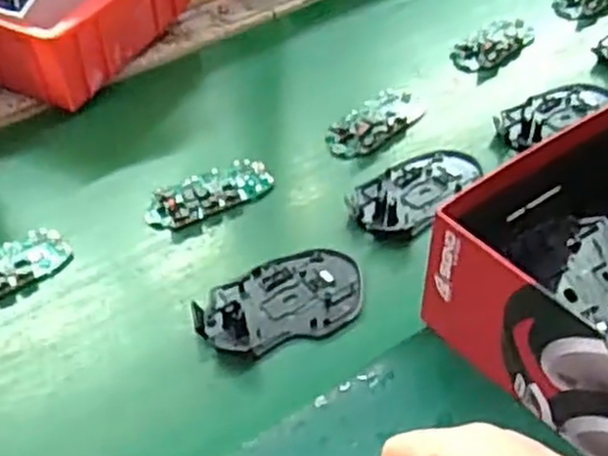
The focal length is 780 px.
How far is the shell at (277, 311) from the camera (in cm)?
50.7
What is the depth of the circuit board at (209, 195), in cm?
58.7
